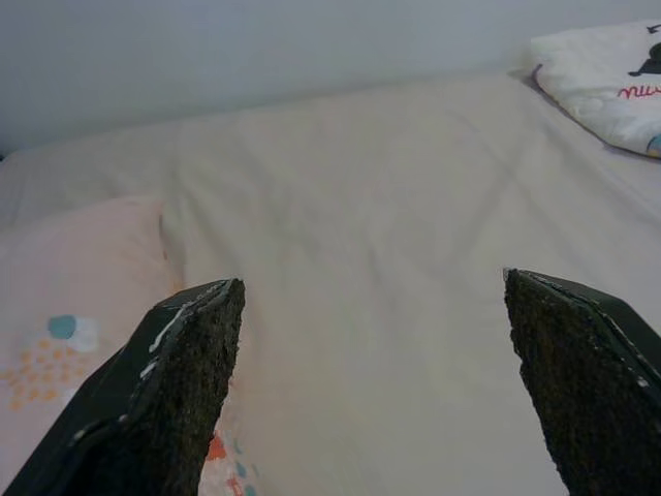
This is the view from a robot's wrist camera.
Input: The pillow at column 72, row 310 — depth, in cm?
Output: Approximately 36.1 centimeters.
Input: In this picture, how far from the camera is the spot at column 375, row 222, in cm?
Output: Close to 61.5 centimeters.
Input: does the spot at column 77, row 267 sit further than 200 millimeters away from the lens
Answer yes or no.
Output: Yes.
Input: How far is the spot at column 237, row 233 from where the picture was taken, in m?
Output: The camera is 0.623 meters from the spot at column 237, row 233.
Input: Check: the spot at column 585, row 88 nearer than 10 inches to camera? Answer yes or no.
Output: No.
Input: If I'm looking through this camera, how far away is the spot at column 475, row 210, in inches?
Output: The depth is 24.2 inches.
